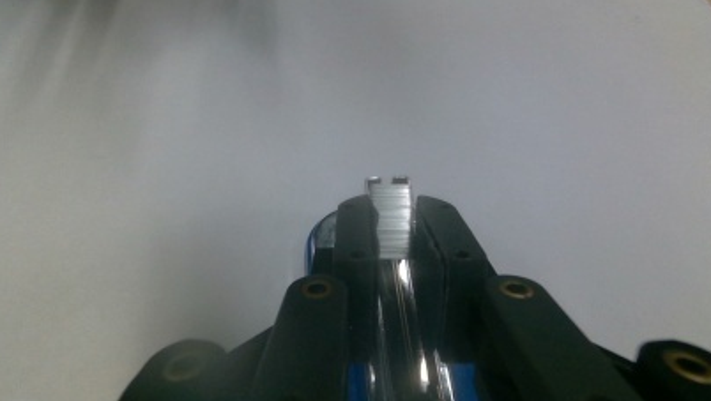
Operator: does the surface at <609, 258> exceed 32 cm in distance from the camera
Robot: No.
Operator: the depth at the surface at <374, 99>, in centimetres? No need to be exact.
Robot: Around 20 cm.
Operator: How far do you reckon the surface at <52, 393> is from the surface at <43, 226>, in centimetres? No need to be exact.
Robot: 7 cm or so.
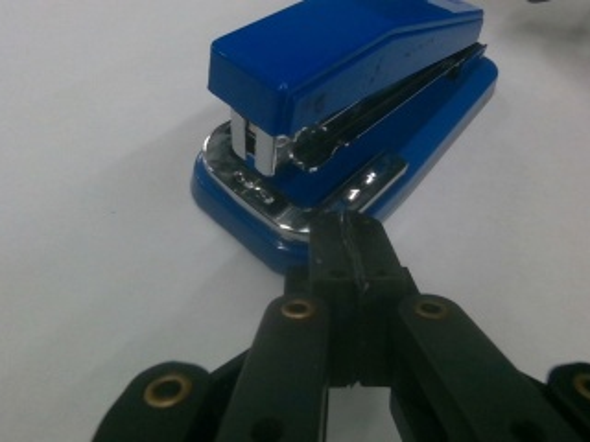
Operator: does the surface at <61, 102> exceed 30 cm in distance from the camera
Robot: No.
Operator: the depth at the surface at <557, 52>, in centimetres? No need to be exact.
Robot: Around 20 cm.
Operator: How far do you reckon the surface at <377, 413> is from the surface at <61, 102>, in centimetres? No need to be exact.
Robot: 15 cm or so.
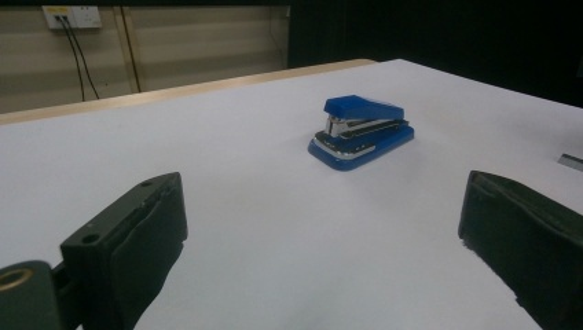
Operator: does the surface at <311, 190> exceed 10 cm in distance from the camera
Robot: Yes.
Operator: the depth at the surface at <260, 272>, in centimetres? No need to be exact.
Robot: Around 19 cm.
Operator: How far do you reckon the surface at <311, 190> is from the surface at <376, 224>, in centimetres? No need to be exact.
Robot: 6 cm or so.
